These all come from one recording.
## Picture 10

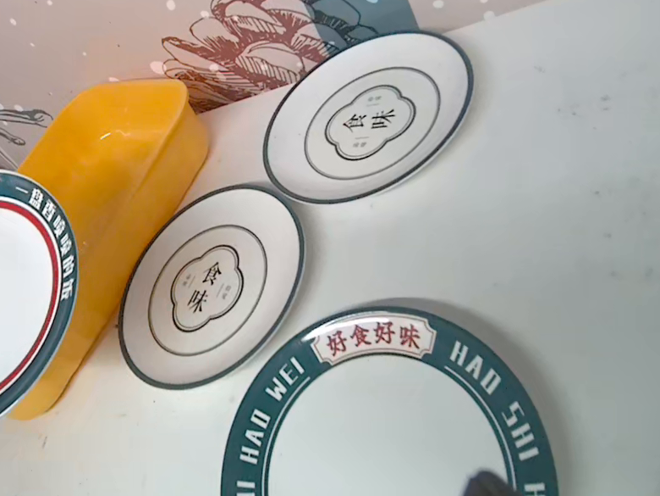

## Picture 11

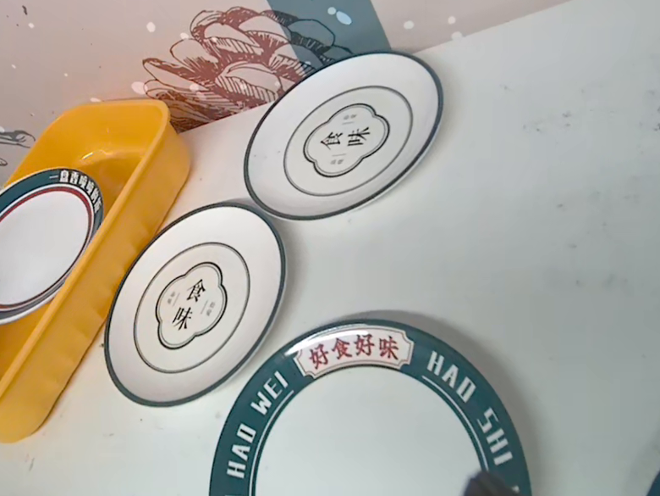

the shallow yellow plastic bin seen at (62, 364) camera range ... 19 inches
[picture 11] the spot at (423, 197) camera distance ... 18 inches
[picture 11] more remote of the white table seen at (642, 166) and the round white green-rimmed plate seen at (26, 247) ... The round white green-rimmed plate
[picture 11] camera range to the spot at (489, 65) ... 20 inches
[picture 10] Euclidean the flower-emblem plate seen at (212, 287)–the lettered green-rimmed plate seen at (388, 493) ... 8 inches
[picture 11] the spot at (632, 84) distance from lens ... 17 inches
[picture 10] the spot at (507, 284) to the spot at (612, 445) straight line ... 4 inches
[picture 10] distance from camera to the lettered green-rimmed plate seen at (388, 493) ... 14 inches
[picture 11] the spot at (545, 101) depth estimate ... 18 inches
